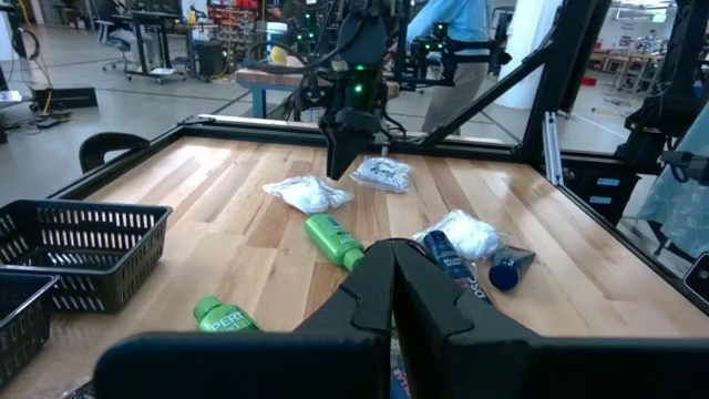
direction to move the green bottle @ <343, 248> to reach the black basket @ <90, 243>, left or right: left
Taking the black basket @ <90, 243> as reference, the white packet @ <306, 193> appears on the right side in the photo.
